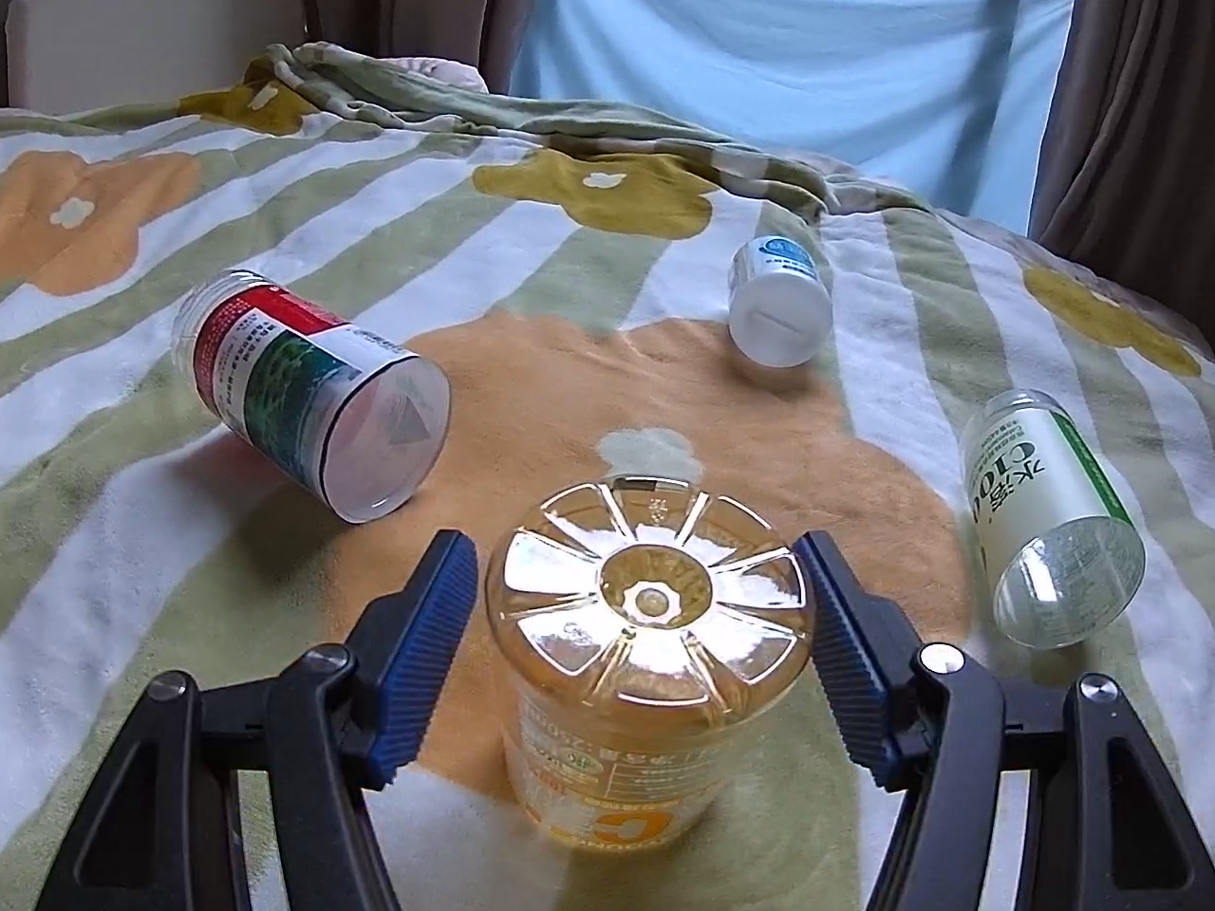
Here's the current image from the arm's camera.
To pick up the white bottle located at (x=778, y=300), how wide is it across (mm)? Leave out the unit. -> 53
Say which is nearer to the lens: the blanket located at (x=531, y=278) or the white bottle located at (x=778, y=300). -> white bottle
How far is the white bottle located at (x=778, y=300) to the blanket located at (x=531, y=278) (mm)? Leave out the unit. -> 146
